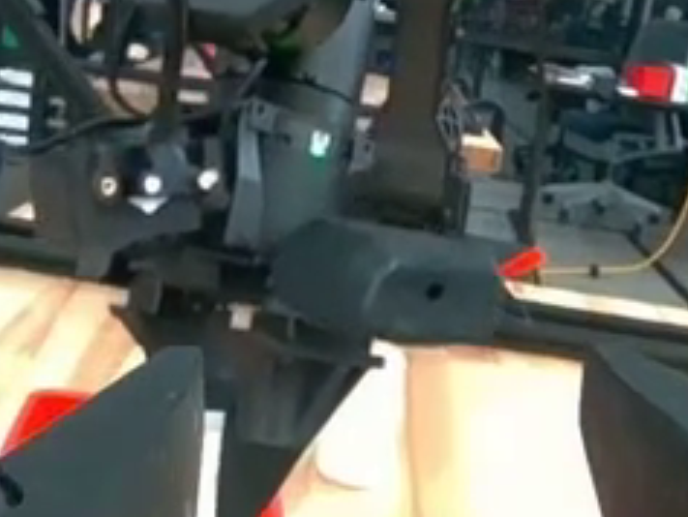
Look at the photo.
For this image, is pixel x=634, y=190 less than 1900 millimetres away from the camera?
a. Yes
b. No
b.
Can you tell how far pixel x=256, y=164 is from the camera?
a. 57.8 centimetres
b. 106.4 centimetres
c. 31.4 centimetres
c.
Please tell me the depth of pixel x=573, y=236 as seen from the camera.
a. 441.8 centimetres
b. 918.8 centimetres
a.
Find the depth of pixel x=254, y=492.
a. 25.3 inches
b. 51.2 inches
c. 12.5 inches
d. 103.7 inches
c.
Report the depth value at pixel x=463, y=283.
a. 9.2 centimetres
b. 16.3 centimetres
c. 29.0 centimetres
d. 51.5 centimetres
c.
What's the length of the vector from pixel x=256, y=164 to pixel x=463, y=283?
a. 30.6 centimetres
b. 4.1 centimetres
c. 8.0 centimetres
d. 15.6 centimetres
c.
